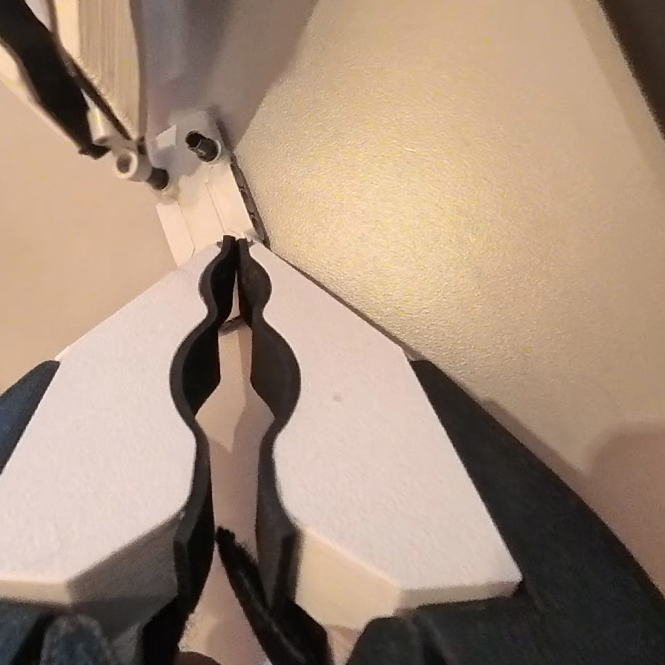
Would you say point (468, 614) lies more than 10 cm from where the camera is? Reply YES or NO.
NO
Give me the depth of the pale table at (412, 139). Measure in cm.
14.8 cm
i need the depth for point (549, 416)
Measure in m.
0.139 m
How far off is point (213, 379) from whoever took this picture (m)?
0.108 m
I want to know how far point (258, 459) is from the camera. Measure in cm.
15.3 cm
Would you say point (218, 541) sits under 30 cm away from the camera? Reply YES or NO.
YES
